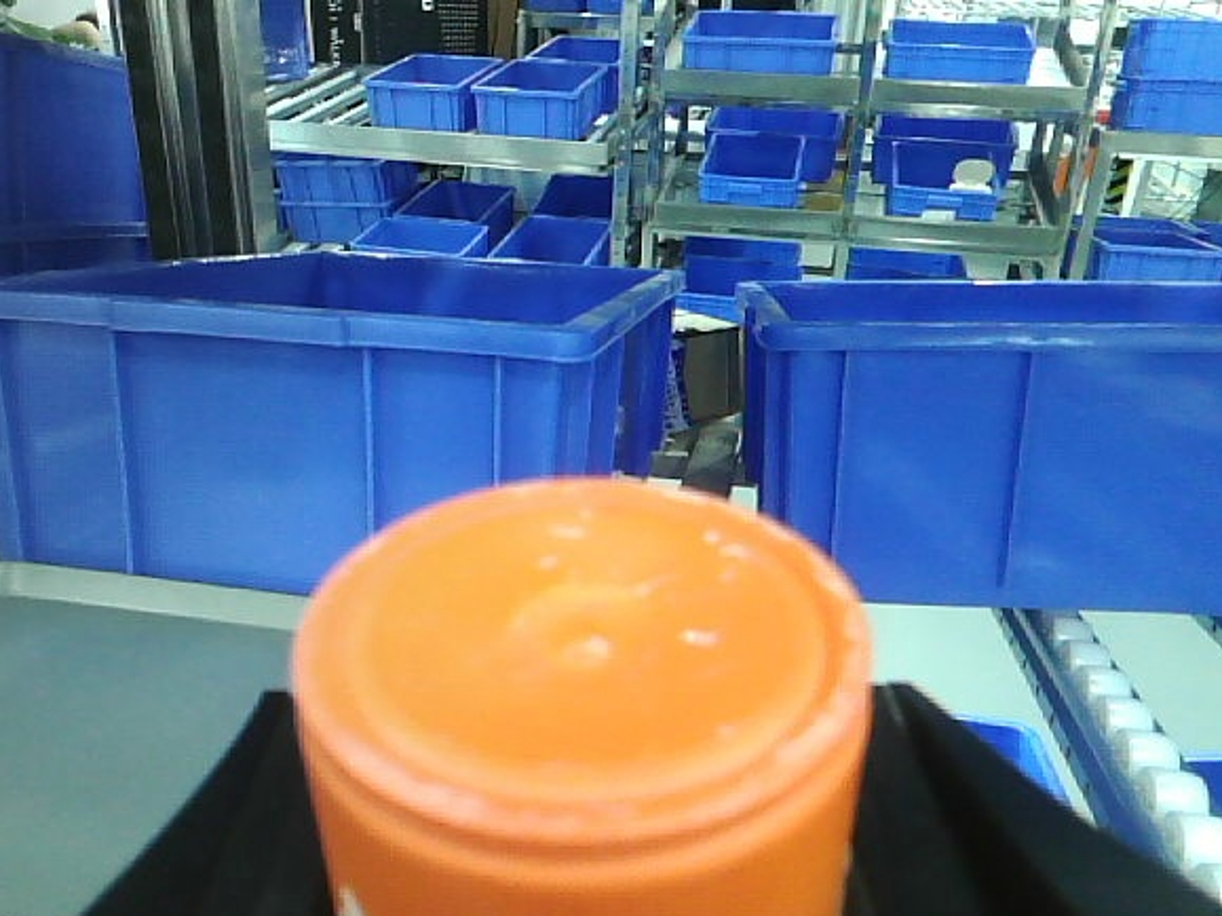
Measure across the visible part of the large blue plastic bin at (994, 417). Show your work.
Physical span ≈ 21.2 cm
Opposite edges: (994, 285), (994, 604)
Apparent span = 604 - 285 = 319 px
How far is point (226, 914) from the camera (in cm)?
8.9
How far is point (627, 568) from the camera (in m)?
0.090
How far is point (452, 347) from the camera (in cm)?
49.2
